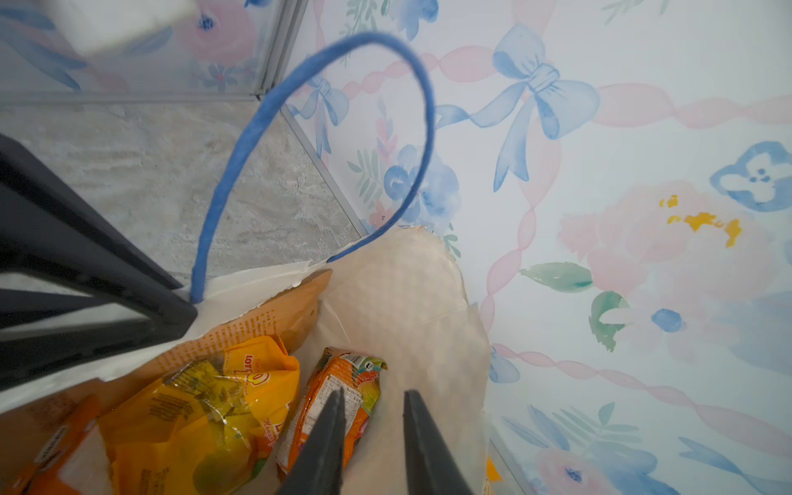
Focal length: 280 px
### Looking at the front of a transparency of this image, is the yellow packet at (205, 411) on the right or left of the orange packet at (349, 382)?
left

### Which way must the camera pan, right or left, for the yellow packet at (205, 411) to arrive at the middle of the frame?
left

